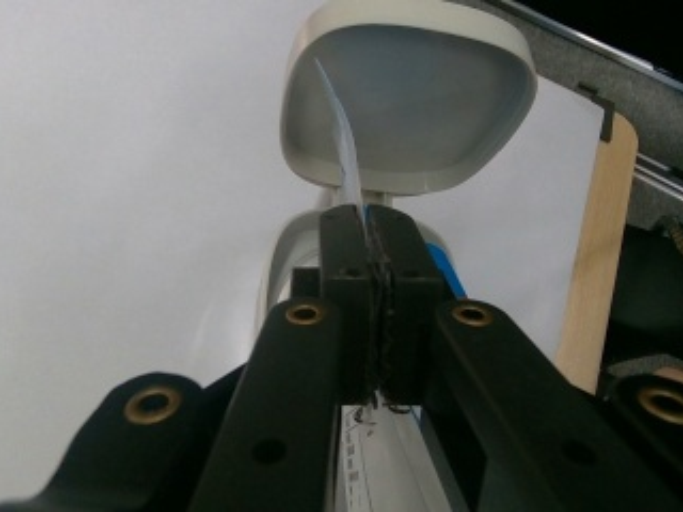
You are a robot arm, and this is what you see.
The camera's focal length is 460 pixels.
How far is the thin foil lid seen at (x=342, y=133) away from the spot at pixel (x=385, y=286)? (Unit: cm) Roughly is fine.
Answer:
About 8 cm.
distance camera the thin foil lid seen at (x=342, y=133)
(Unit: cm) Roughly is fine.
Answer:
About 15 cm.
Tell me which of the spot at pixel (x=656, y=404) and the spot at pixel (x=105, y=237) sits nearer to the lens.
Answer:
The spot at pixel (x=656, y=404).
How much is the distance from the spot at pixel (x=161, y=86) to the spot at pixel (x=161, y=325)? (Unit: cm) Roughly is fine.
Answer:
About 16 cm.
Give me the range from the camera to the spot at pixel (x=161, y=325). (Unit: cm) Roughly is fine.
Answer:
About 25 cm.
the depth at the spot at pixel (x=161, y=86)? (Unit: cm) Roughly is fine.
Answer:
About 30 cm.
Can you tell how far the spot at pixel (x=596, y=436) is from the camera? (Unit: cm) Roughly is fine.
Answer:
About 6 cm.
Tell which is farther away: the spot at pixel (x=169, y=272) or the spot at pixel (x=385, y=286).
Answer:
The spot at pixel (x=169, y=272).
